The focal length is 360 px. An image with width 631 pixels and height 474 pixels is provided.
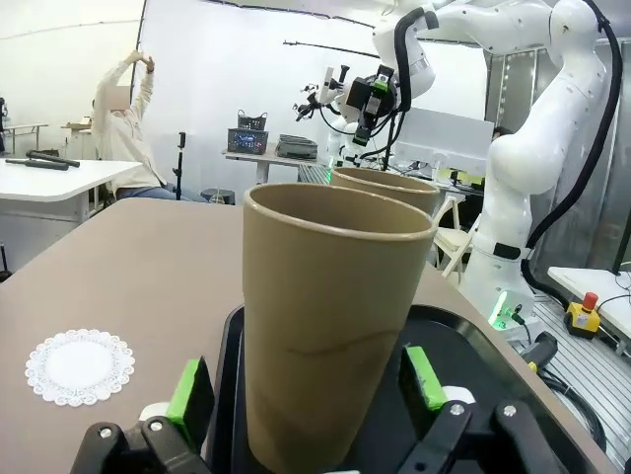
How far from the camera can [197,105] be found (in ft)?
9.705

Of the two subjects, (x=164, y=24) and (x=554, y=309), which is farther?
(x=164, y=24)

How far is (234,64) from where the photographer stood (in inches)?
114.24

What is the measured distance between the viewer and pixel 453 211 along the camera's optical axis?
72.36 inches

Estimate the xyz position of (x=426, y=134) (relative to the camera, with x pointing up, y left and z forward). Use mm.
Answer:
(714, -771, 2213)

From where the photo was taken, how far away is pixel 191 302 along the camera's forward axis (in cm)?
36.4

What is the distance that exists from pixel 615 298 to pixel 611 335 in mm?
165

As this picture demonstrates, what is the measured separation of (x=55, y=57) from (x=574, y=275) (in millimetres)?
5249

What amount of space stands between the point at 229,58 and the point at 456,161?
2.161m

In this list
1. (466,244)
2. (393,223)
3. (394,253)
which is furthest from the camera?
(466,244)

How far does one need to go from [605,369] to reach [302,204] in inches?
29.80

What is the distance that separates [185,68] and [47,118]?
7.407 ft

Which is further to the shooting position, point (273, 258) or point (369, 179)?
point (369, 179)

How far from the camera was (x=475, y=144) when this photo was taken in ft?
6.495

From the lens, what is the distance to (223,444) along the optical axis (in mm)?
191

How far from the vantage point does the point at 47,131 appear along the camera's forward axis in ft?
11.533

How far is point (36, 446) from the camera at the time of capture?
0.152 meters

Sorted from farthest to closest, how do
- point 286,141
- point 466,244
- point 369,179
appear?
point 286,141 → point 466,244 → point 369,179

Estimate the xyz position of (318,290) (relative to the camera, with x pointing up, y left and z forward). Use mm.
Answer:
(-17, -3, 129)

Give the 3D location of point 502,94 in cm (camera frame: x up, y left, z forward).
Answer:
(171.4, -222.4, 348.0)

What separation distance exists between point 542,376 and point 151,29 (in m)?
3.697

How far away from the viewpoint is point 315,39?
9.654ft

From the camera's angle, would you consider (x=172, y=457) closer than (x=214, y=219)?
Yes
